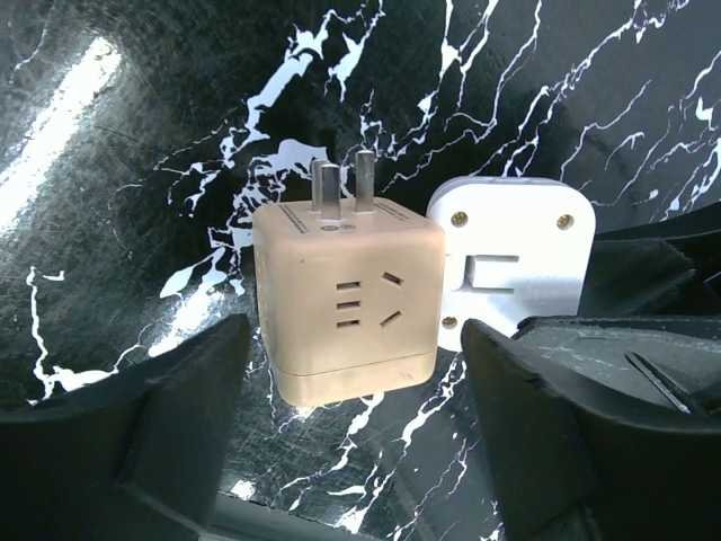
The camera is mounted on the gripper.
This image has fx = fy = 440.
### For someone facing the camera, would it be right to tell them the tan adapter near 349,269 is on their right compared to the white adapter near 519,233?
Yes

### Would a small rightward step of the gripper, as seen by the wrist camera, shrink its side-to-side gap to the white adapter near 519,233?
Yes

